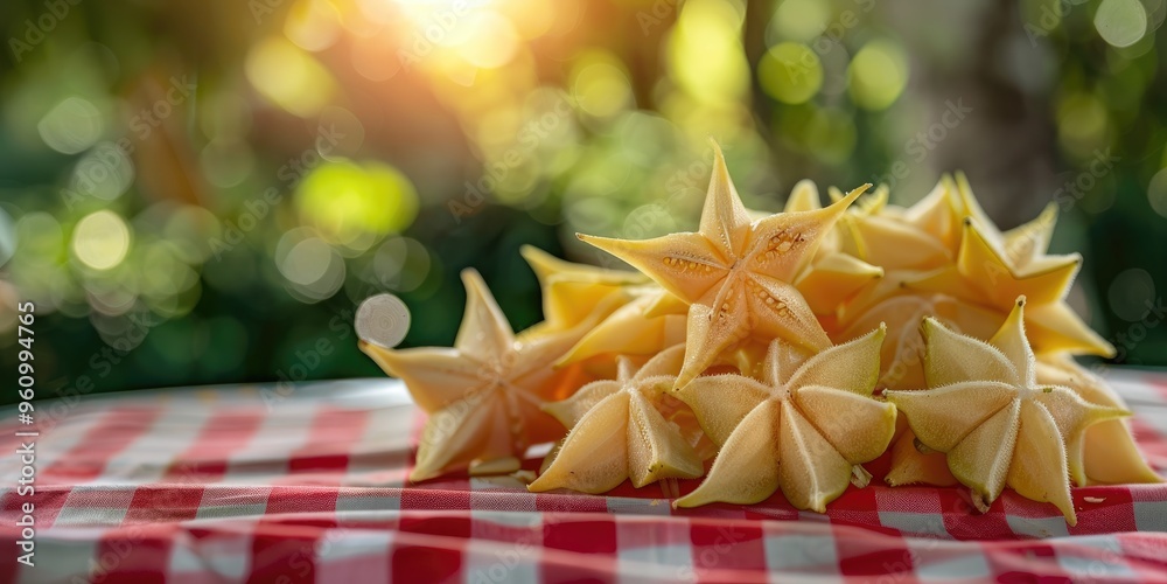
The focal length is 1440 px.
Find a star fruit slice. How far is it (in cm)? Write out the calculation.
Position in the image: (735, 272)
Edges: (584, 240), (805, 265)
Span in the image = sqrt((805 - 584)**2 + (265 - 240)**2) = 222 px
True span ~ 5.8 cm
Depth = focal length * true span / span in the image = 1440 * 5.8 / 222 = 37.6 cm
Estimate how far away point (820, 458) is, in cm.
36.4
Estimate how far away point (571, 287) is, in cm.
41.1
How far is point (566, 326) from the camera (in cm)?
41.4
